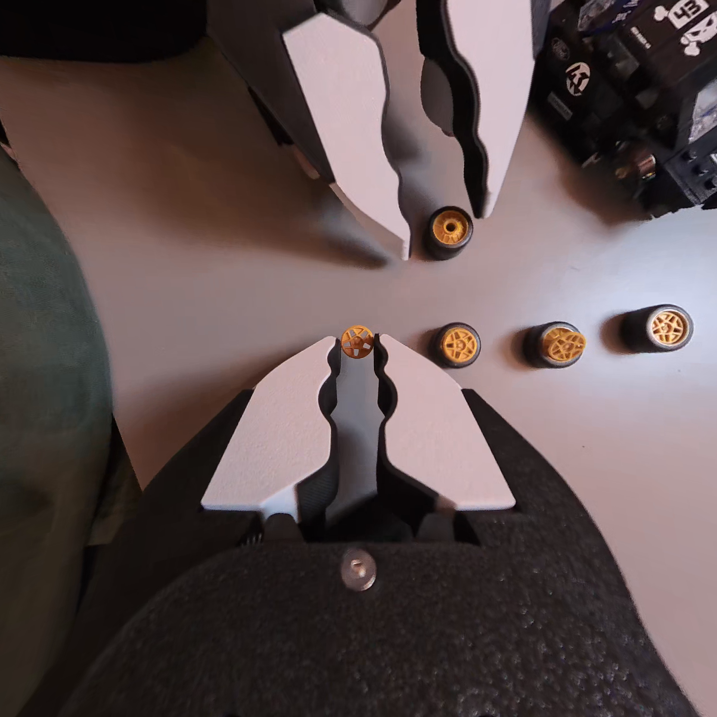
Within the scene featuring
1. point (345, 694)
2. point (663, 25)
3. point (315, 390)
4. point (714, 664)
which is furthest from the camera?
point (714, 664)

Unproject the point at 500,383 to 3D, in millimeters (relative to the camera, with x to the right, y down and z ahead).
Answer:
(77, 14, 164)

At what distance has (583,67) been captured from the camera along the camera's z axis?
0.141 m

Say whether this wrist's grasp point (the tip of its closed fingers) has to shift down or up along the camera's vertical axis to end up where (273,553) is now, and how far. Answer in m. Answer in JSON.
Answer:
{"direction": "down", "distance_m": 0.042}

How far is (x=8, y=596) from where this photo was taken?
0.458ft

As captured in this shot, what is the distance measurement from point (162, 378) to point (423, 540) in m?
0.173

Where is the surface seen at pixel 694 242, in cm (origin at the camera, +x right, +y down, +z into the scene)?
(17.9, -6.2, 16.0)

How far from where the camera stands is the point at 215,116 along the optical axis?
0.176 metres

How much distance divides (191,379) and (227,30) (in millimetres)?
149

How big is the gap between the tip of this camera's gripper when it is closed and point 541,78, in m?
0.168

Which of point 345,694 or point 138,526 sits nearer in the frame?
point 345,694

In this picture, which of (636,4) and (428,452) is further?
(636,4)

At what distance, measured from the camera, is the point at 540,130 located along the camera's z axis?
0.166m

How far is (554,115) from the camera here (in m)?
0.162

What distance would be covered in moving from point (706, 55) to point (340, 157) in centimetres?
16.0

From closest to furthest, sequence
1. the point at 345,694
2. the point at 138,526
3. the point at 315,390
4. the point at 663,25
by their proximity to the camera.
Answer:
1. the point at 345,694
2. the point at 138,526
3. the point at 315,390
4. the point at 663,25

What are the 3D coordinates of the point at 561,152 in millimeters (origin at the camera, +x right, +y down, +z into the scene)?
(112, -113, 165)

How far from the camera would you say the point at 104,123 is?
179 mm

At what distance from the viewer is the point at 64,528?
14.9 cm

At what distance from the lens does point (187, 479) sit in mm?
68

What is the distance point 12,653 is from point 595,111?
381mm

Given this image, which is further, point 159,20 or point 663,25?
point 159,20

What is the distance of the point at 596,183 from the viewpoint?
6.46 inches

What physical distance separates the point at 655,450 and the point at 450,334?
0.128 meters

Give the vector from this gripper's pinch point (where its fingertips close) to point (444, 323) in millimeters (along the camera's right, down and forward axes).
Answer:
(48, -11, 22)

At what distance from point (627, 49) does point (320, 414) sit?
0.200 meters

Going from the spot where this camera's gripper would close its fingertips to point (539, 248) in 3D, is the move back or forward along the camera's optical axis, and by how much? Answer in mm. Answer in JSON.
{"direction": "forward", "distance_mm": 21}
